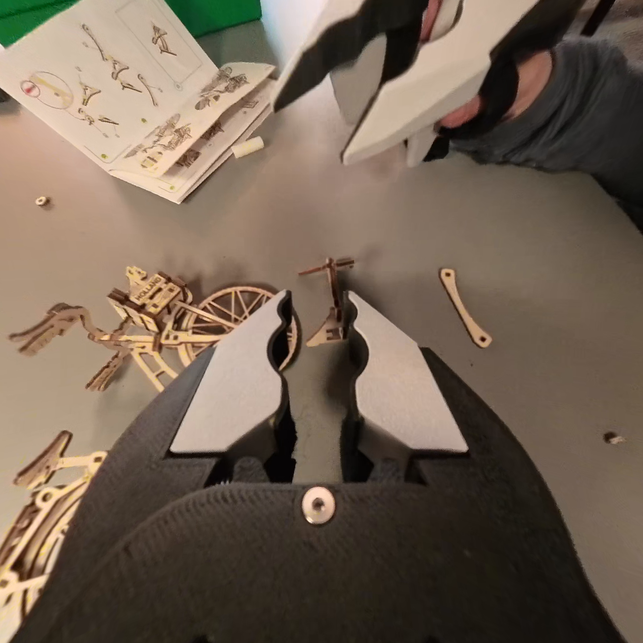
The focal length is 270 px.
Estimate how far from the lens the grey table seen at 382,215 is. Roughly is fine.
The camera is 21 cm from the grey table seen at 382,215.

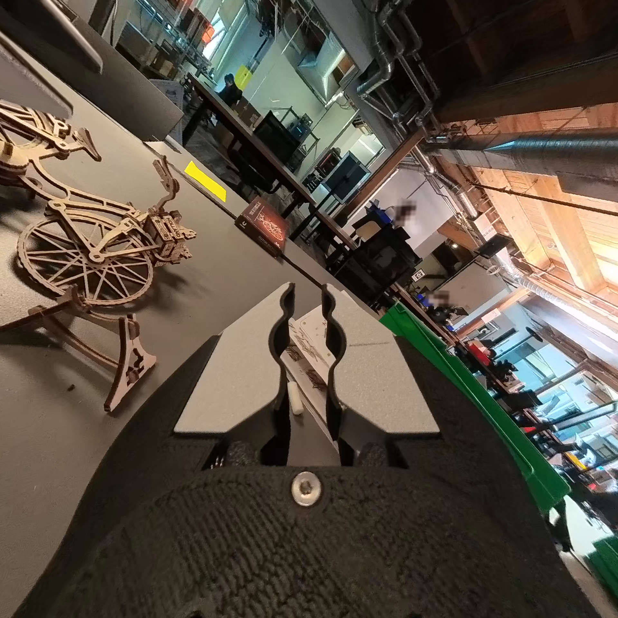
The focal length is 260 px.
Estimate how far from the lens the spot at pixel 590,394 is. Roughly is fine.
The camera is 479 cm from the spot at pixel 590,394.

